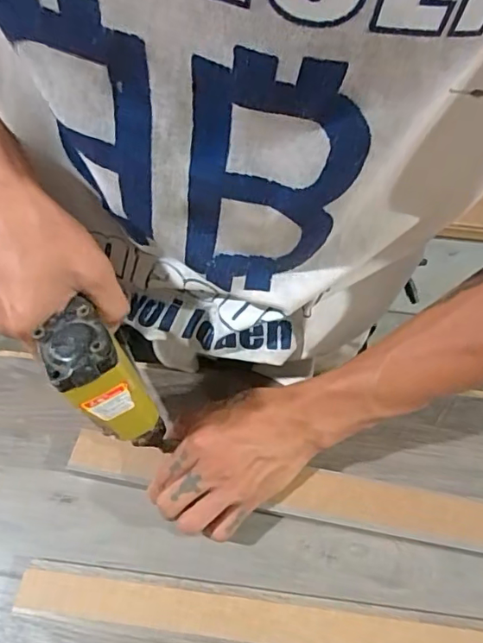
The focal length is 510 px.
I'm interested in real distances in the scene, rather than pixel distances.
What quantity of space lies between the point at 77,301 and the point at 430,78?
231mm

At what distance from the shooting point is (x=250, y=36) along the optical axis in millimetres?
202

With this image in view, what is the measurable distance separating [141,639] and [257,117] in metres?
0.35

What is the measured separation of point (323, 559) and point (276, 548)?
37mm

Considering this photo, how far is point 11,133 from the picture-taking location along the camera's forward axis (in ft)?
1.07

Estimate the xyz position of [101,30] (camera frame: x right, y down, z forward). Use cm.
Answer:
(-5.6, -11.5, 22.1)

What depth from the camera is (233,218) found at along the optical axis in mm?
298

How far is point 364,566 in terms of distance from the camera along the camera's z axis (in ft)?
1.20

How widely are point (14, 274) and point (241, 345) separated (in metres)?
0.17

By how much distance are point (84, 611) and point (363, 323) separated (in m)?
0.30

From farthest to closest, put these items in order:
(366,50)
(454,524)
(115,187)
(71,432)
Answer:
(71,432), (454,524), (115,187), (366,50)

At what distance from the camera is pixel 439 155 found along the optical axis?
0.883ft

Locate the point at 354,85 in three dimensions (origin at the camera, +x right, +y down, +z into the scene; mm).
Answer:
(46, -93, 214)

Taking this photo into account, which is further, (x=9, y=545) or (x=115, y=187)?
(x=9, y=545)

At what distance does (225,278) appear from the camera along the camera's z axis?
34.3 cm

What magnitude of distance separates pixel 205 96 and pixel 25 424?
33.5 centimetres

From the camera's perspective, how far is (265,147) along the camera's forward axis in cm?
25.5

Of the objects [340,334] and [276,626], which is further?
[340,334]

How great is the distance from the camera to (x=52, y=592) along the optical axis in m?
0.36

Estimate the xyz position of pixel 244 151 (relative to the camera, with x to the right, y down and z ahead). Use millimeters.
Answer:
(2, -81, 261)

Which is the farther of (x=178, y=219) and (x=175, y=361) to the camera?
(x=175, y=361)

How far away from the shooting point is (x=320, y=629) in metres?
0.33

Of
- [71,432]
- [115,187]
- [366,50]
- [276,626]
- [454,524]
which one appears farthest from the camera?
[71,432]
